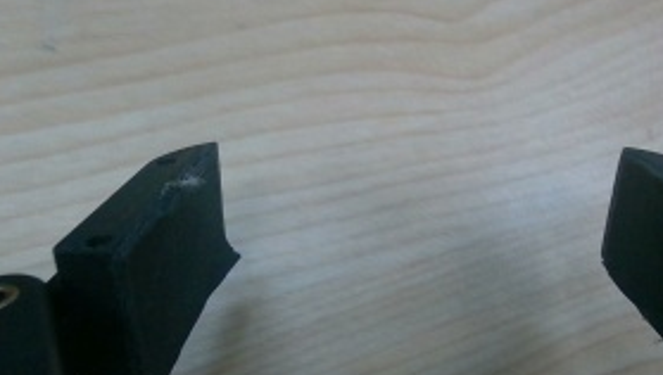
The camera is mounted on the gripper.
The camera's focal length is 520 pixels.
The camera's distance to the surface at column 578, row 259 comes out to twelve centimetres.
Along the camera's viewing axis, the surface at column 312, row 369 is eleven centimetres out.
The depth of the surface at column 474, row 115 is fourteen centimetres.
